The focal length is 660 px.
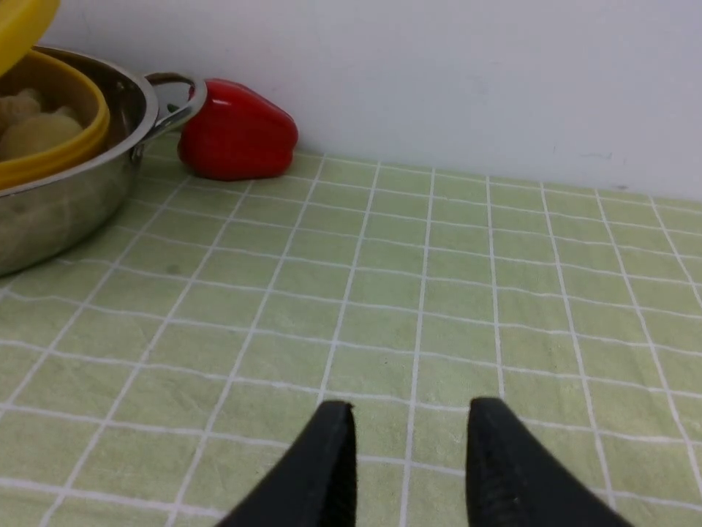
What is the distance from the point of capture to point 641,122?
542mm

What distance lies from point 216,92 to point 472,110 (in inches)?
8.25

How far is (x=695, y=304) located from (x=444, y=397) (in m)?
0.207

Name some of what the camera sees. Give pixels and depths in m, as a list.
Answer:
- pot (55, 213): 0.397 m
- steamer (19, 165): 0.387 m

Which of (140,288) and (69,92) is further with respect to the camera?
(69,92)

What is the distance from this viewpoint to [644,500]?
296 millimetres

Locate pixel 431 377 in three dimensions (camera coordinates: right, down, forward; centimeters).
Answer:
(4.4, 6.2, 36.1)

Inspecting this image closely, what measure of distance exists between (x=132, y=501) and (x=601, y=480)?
21.1 cm

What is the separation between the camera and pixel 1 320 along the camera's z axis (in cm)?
38.5

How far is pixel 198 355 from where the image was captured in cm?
36.8

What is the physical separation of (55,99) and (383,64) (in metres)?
0.251

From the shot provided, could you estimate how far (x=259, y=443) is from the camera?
31.6 centimetres

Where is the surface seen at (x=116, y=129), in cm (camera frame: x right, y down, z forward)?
(-16.6, -9.5, 48.8)

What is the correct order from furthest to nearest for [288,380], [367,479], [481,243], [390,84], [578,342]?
[390,84] > [481,243] > [578,342] > [288,380] > [367,479]

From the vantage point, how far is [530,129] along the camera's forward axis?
56.1 centimetres

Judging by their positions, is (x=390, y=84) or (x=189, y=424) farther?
(x=390, y=84)

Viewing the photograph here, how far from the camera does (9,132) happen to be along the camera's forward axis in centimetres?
44.2

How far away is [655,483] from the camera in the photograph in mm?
305
